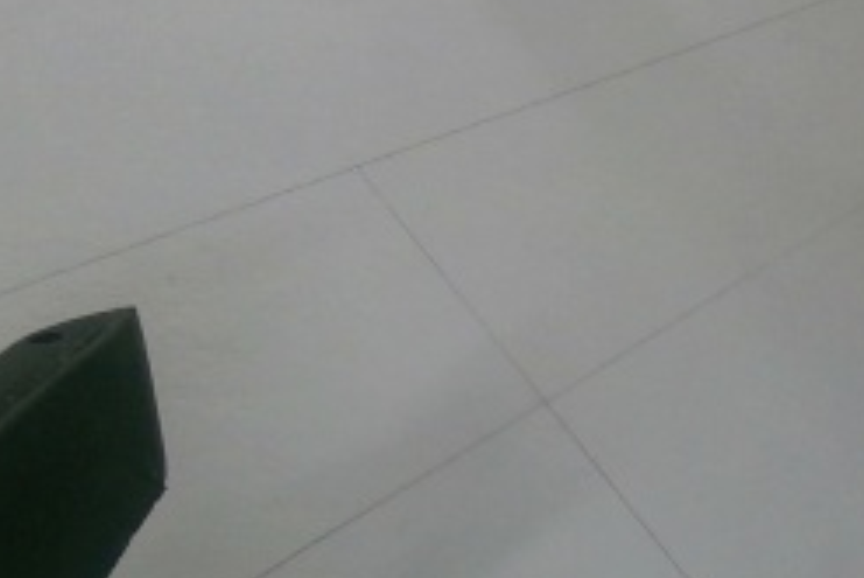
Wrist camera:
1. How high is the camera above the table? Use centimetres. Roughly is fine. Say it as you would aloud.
Seventeen centimetres
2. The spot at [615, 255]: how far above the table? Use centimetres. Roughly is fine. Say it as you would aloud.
Zero centimetres
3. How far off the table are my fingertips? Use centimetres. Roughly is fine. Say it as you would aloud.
Eight centimetres
